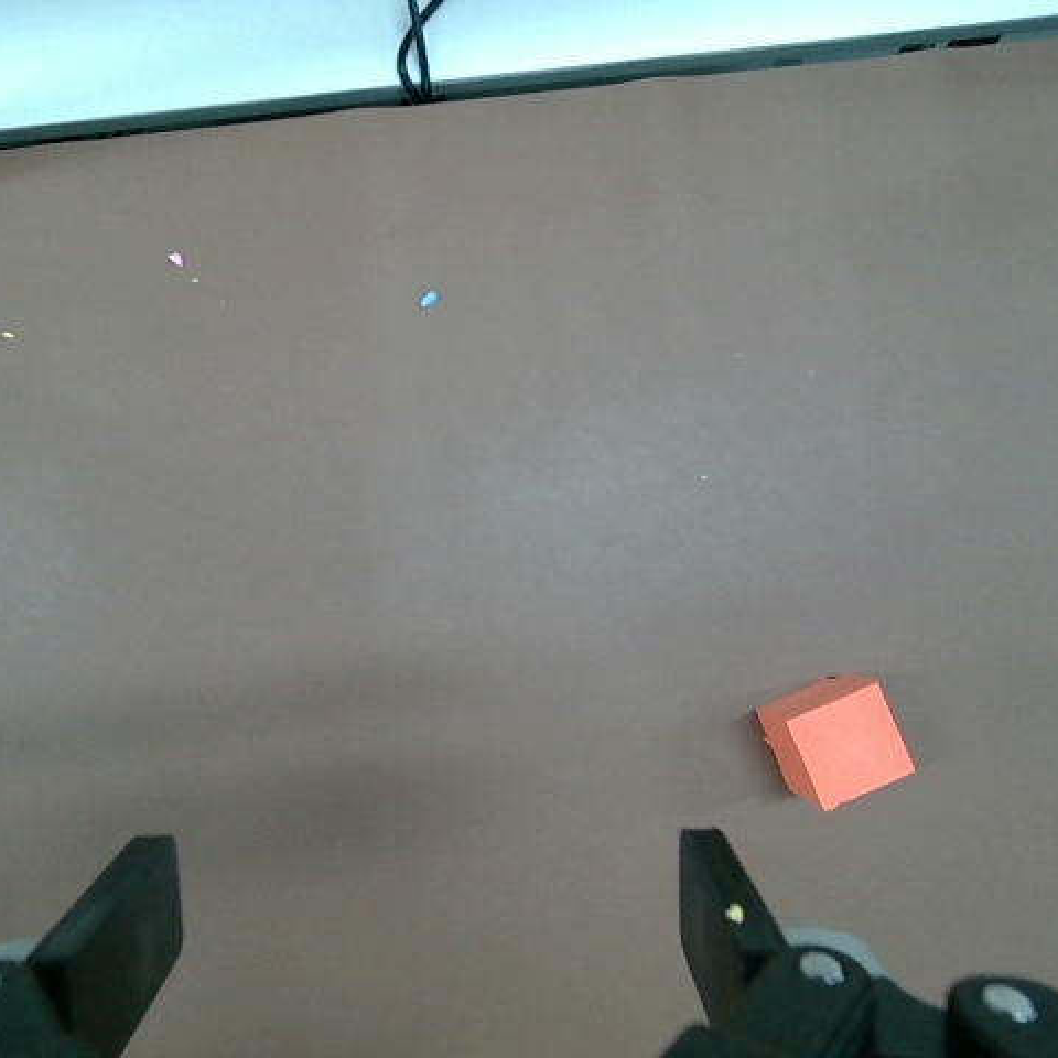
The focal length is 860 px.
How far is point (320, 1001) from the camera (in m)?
0.560
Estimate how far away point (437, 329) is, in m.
0.582
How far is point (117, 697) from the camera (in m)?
0.569
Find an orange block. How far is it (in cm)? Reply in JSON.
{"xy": [832, 732], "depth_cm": 51.0}
